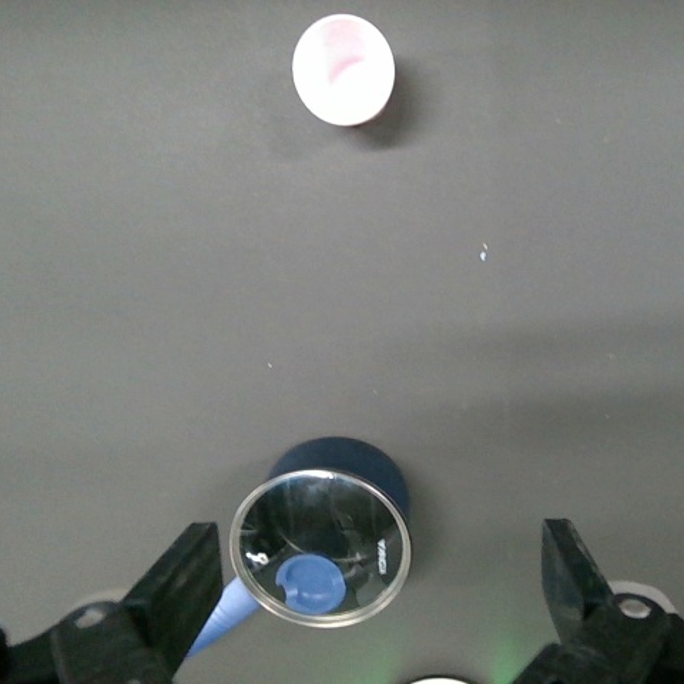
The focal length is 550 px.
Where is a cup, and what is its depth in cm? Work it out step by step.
Position in the image: (342, 57)
Edges: (292, 70), (394, 70)
Apparent size = 394 - 292 = 102 px
True size ≈ 7.5 cm
Distance = focal length * true size / apparent size = 550 * 7.5 / 102 = 40.4 cm
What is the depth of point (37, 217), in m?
0.524
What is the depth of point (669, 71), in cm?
47.7
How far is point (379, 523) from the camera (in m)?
0.529
